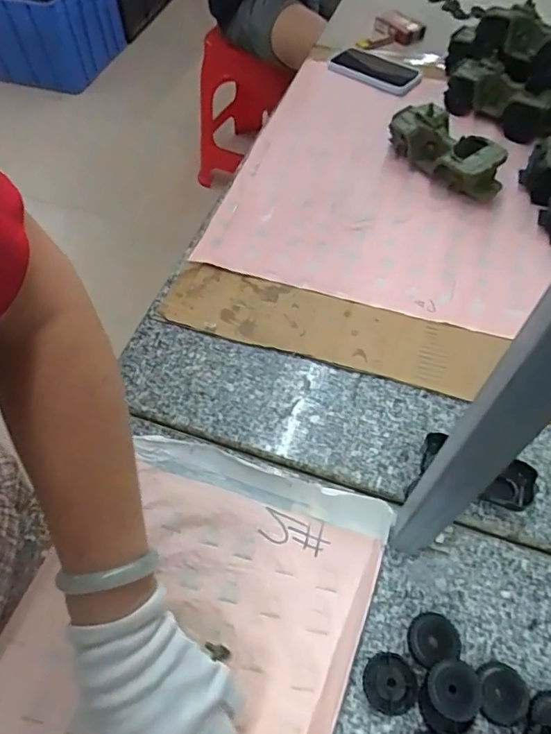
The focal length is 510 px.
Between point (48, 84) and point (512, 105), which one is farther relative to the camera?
point (48, 84)

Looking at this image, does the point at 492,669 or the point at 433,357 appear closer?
the point at 492,669

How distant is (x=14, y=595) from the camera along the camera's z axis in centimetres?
47.3

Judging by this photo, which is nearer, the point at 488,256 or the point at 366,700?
the point at 366,700

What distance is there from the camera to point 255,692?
43.0 centimetres

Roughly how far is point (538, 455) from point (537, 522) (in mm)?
77

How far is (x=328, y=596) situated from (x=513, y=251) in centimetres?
51.7

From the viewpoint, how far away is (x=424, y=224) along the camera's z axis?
0.73 meters

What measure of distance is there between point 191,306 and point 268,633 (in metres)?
0.38

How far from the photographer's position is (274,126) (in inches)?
33.24

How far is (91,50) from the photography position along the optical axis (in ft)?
7.84

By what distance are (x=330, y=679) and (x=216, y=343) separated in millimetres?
371

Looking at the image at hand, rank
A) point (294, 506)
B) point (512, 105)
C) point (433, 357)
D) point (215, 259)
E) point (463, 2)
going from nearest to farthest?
point (294, 506) < point (433, 357) < point (215, 259) < point (512, 105) < point (463, 2)

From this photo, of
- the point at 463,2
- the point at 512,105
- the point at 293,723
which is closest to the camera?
the point at 293,723

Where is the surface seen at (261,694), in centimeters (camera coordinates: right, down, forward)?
(-1.2, 27.5, 43.0)

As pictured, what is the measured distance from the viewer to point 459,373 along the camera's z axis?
0.59 meters

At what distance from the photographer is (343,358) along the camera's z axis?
608 millimetres

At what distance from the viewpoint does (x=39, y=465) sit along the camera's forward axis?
315 millimetres

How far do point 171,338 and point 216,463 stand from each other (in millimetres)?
176

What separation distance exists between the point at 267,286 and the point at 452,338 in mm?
242

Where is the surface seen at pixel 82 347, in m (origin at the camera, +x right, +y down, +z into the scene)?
(-0.111, -0.011, 0.296)

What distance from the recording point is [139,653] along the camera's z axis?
339 mm

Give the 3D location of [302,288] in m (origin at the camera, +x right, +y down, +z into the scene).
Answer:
(0.036, -0.101, 0.665)
